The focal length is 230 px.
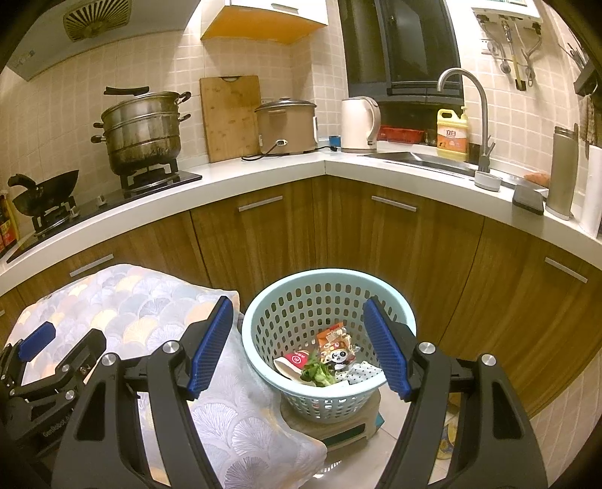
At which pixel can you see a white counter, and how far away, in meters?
(263, 173), 0.607 meters

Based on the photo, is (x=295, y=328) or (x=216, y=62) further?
(x=216, y=62)

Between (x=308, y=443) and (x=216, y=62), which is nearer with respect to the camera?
(x=308, y=443)

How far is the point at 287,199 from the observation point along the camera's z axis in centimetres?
69.5

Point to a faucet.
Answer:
(485, 119)

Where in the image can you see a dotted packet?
(363, 372)

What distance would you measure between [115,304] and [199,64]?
111.1 centimetres

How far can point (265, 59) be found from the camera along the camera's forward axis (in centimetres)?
96.2

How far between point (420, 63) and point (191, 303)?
52.42 inches

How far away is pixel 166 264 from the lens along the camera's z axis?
0.526 m

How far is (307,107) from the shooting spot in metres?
0.832

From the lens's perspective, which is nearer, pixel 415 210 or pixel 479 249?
pixel 479 249

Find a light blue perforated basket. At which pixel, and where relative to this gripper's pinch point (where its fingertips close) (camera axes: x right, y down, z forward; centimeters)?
(260,331), offset (-7.0, 11.0, 24.4)

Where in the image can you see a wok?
(45, 192)

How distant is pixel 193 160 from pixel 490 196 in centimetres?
113.8

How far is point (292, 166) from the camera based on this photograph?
65.6 centimetres

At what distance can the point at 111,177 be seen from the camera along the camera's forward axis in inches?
29.45

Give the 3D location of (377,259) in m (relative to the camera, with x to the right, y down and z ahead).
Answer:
(0.240, 0.044, 0.693)

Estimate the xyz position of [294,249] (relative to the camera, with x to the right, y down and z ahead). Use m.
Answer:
(-0.021, 0.016, 0.784)

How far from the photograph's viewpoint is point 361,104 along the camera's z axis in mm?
767

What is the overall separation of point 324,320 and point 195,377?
45.3 centimetres

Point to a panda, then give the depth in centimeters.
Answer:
[336,348], 40.5 centimeters

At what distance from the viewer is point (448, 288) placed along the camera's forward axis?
0.508 meters
